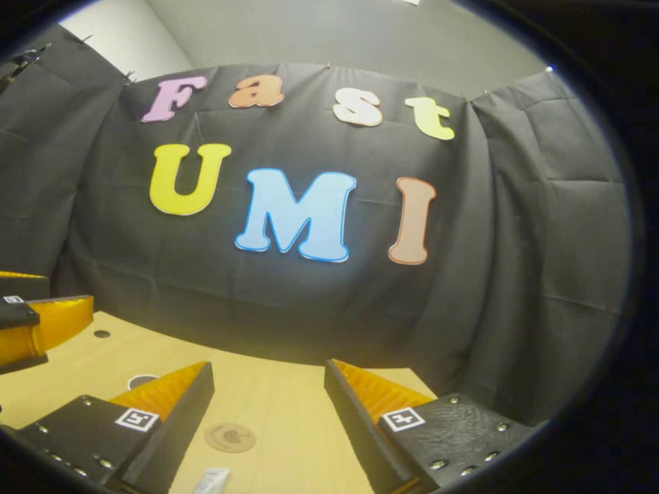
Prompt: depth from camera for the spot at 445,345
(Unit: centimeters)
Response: Approximately 81.8 cm.

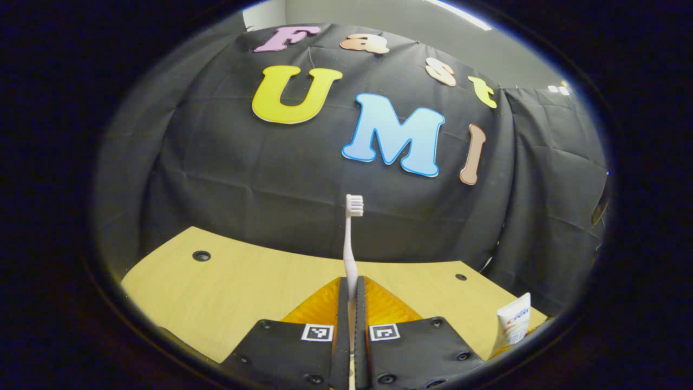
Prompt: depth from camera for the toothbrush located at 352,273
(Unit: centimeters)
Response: Approximately 13.2 cm.

